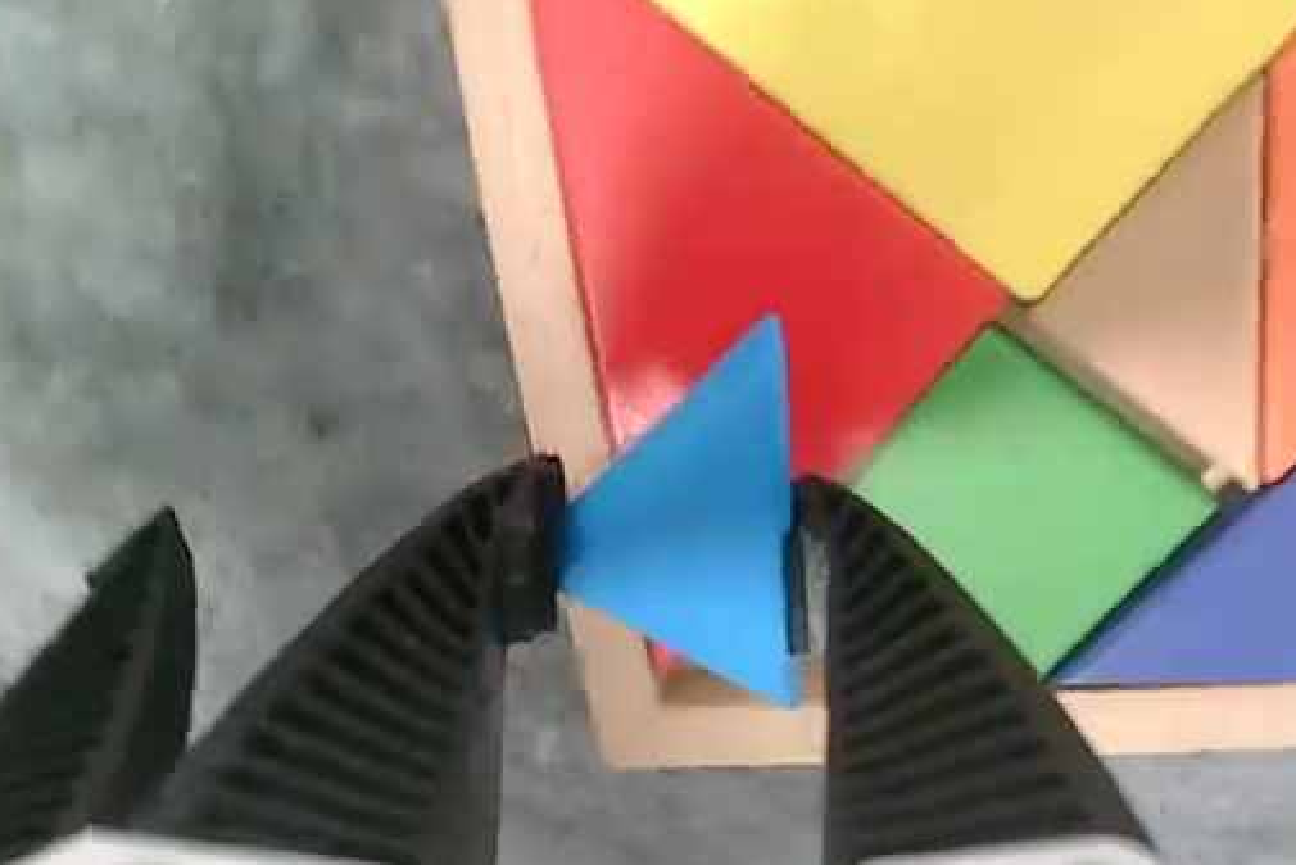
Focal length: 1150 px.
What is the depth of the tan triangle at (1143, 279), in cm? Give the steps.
Real span: about 2.1 cm
Opposite edges: (1064, 278), (1259, 282)
Span in pixels = sqrt((1259 - 1064)^2 + (282 - 278)^2) = 195 px
Depth = focal length * real span / span in pixels = 1150 * 2.1 / 195 = 12.4 cm
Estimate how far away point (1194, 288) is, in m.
0.131
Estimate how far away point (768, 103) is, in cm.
13.0
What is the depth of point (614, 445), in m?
0.148
